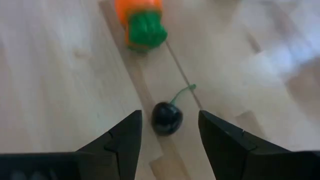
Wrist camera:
**Work out how much the end effector should move sideways and vertically to point at the dark cherry at (166, 118).**
Left: 0.005m and down: 0.004m.

**How far is the dark cherry at (166, 118) in front of your fingers, counting only the direction they point?**
About 0.006m.

